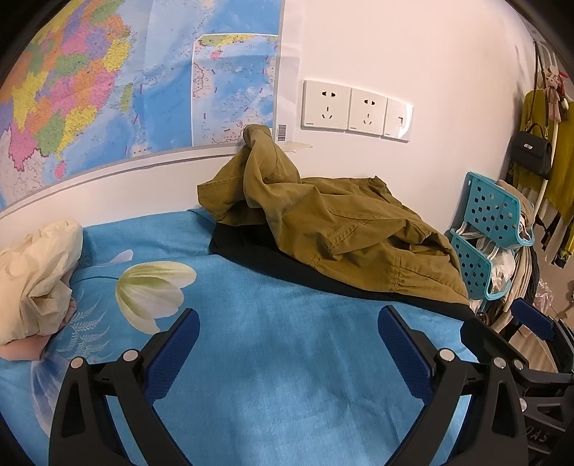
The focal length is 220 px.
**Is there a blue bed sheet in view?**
Yes.

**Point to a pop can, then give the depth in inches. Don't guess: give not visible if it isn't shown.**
not visible

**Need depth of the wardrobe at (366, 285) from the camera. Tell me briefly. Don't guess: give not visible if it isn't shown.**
not visible

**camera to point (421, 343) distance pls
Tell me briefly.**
The image puts point (421, 343) at a depth of 2.8 in.

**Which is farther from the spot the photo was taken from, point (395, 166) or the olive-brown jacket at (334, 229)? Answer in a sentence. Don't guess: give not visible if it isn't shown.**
Ranking point (395, 166) and the olive-brown jacket at (334, 229) by depth, the farther comes out as point (395, 166).

